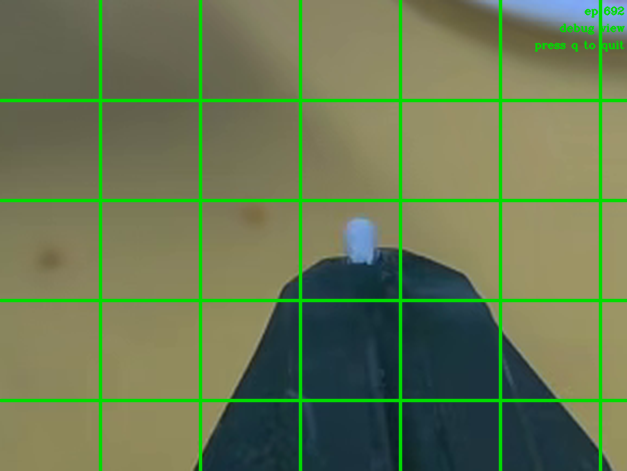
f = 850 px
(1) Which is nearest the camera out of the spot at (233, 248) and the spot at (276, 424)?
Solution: The spot at (276, 424)
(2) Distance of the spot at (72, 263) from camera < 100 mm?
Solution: No
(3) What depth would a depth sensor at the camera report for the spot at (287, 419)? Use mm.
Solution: ~68 mm
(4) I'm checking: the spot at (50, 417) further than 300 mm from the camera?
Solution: No
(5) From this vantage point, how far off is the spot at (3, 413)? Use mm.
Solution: ~126 mm
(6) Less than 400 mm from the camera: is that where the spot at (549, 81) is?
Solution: Yes
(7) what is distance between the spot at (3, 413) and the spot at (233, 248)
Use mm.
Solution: ~47 mm
